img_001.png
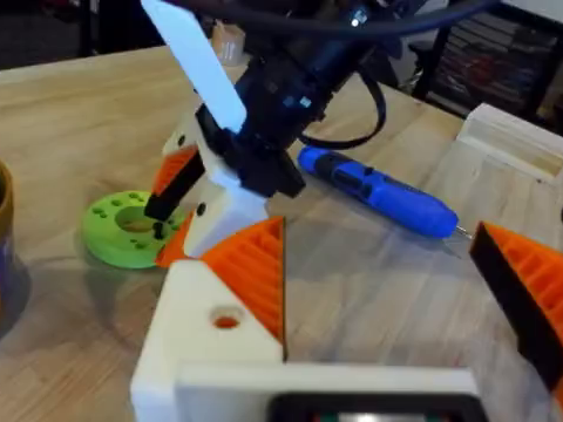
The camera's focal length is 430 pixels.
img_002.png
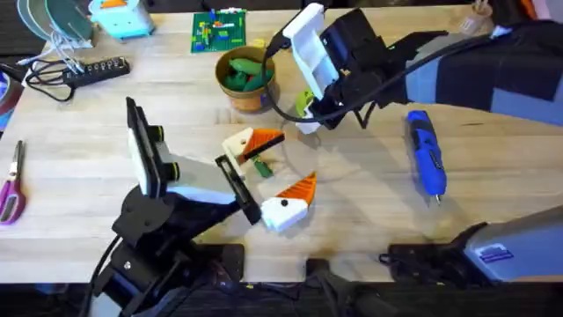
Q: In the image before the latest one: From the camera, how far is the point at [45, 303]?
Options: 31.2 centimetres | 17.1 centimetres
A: 31.2 centimetres
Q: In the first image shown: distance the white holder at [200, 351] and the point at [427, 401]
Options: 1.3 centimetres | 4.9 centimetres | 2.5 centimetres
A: 4.9 centimetres
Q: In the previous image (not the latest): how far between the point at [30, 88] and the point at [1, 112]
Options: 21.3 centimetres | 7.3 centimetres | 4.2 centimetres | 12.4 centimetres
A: 7.3 centimetres
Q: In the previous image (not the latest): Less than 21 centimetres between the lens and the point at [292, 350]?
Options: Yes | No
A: No
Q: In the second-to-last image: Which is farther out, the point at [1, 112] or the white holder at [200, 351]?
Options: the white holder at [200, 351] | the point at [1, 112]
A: the point at [1, 112]
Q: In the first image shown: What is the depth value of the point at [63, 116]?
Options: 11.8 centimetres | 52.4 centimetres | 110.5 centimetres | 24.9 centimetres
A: 52.4 centimetres
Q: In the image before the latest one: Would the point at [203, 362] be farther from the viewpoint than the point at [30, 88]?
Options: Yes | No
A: No
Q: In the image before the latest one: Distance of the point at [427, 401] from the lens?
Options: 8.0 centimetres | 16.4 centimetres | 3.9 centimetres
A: 8.0 centimetres
